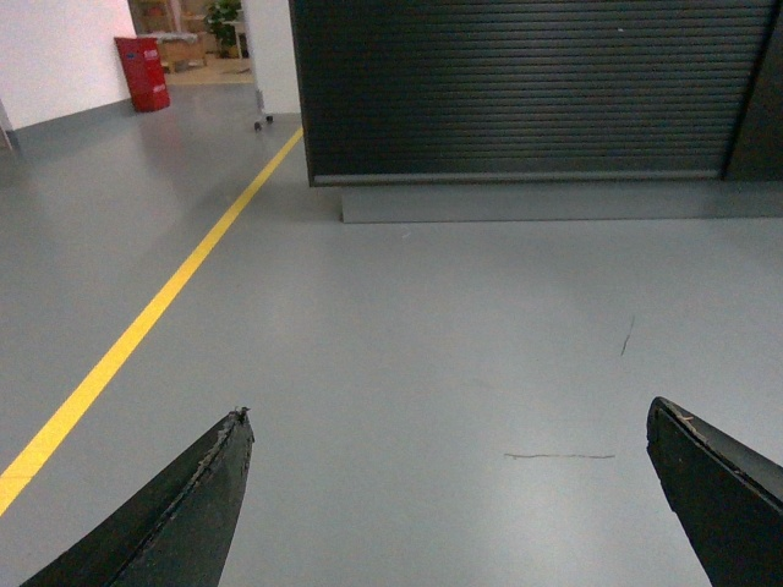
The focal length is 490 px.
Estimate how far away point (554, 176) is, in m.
1.611
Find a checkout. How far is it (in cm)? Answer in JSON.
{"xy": [526, 92], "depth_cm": 148.6}
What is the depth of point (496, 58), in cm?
144.0
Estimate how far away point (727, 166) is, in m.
1.587
